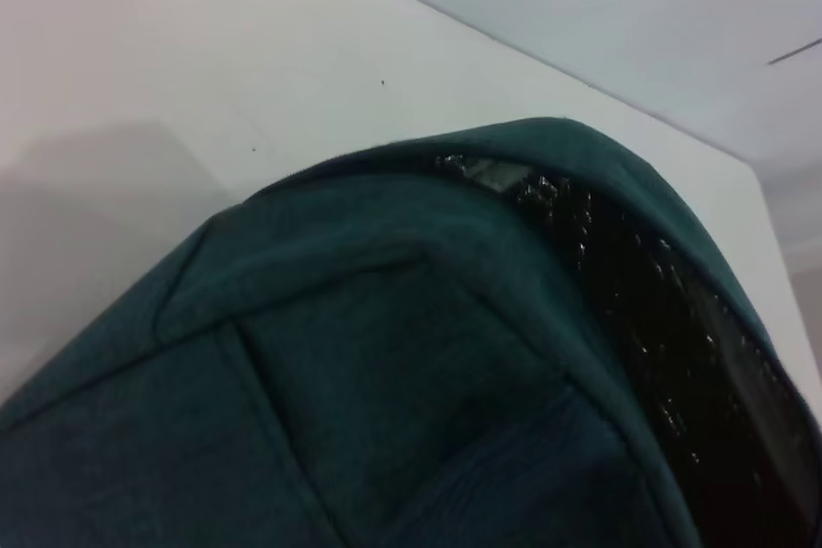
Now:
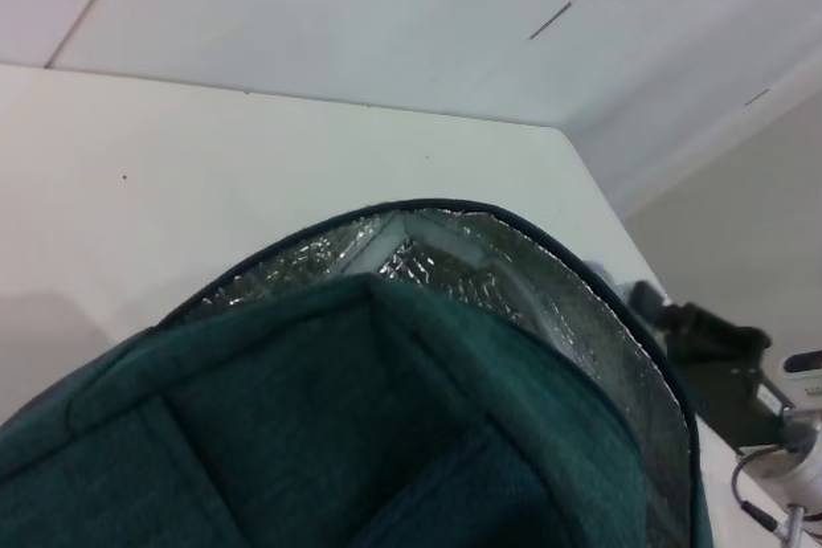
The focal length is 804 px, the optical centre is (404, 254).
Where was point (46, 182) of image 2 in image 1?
[322, 63]
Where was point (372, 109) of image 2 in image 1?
[591, 90]
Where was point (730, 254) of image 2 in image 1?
out of view
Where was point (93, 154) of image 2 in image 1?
[361, 51]
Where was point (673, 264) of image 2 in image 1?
[812, 342]
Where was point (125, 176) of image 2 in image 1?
[381, 80]
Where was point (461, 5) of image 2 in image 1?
[721, 9]
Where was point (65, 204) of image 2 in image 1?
[332, 87]
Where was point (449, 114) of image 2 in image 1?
[657, 118]
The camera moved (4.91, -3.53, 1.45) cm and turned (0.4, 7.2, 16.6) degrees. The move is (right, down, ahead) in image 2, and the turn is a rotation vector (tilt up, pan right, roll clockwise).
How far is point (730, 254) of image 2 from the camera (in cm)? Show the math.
In image 1: out of view, so can't triangulate
Estimated depth ~ 135.5 cm
